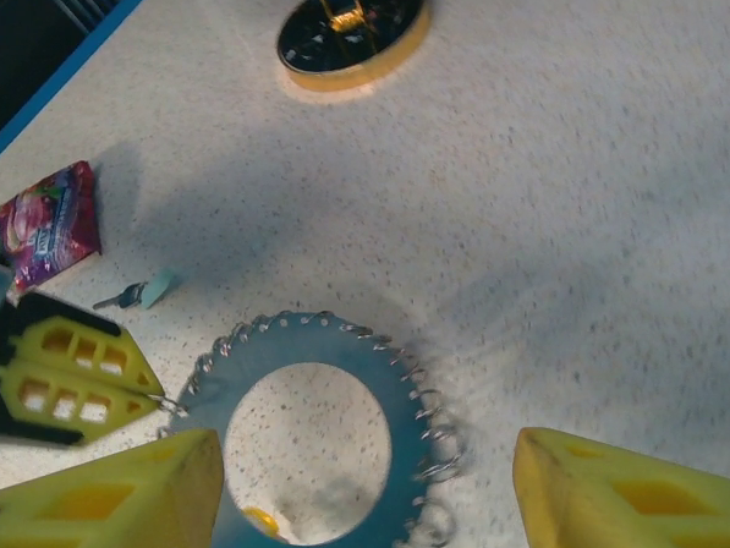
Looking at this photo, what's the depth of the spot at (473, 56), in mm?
approximately 413 mm
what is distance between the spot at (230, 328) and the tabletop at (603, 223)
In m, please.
approximately 0.269 m
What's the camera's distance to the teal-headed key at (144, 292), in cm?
approximately 40.2 cm
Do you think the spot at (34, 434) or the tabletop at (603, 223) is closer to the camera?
the spot at (34, 434)
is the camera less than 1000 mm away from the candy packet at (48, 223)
yes
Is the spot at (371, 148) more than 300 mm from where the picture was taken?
yes
